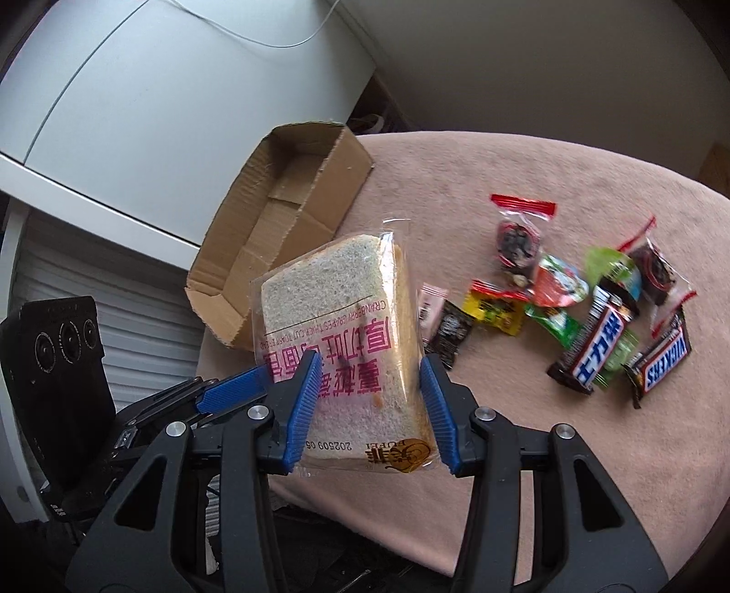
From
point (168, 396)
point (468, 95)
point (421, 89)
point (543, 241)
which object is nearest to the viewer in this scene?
point (168, 396)

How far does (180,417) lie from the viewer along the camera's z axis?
5.10 inches

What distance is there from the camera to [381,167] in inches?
11.48

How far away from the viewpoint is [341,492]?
0.700 feet

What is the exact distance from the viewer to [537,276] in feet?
0.57

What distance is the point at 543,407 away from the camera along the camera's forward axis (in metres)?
0.16

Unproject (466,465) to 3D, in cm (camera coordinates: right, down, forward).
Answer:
(2.7, 4.7, 6.0)

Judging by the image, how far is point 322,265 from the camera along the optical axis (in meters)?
0.13

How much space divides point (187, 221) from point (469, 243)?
38.5 centimetres

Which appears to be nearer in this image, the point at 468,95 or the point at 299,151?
the point at 299,151

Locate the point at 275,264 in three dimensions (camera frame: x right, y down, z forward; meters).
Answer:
(-0.082, -0.022, 0.245)

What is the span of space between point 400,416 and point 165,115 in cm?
45.7

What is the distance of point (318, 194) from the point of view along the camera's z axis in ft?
0.83

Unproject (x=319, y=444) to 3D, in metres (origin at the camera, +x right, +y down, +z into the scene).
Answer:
(-0.022, 0.071, 0.114)

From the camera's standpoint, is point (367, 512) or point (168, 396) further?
point (367, 512)

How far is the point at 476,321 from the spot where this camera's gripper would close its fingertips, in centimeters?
10.4

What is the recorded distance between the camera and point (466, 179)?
237mm

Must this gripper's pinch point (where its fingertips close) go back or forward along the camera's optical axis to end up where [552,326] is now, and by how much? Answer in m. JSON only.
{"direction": "forward", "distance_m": 0.032}

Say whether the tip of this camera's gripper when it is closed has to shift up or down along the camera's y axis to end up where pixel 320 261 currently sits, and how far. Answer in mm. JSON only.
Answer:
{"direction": "up", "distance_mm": 50}

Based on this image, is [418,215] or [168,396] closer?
[168,396]

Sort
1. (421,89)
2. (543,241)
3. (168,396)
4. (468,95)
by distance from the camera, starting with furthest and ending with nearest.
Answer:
1. (421,89)
2. (468,95)
3. (543,241)
4. (168,396)

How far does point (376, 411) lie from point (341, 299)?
49 mm

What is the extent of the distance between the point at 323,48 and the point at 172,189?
0.44 metres

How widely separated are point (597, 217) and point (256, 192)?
407 millimetres

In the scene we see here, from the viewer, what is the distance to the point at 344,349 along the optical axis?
11.5 centimetres

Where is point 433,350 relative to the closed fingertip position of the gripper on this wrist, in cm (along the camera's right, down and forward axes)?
(5.1, 1.2, 8.4)

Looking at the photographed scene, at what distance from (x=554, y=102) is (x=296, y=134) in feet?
2.05
